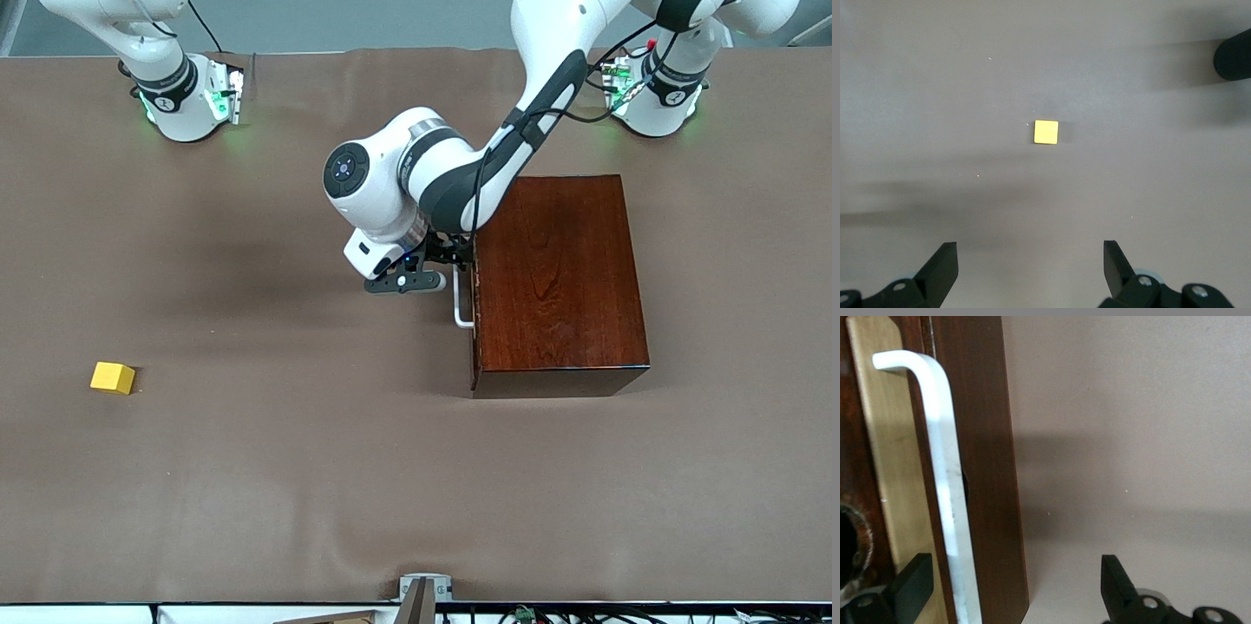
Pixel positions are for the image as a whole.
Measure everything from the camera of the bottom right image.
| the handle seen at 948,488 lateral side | left |
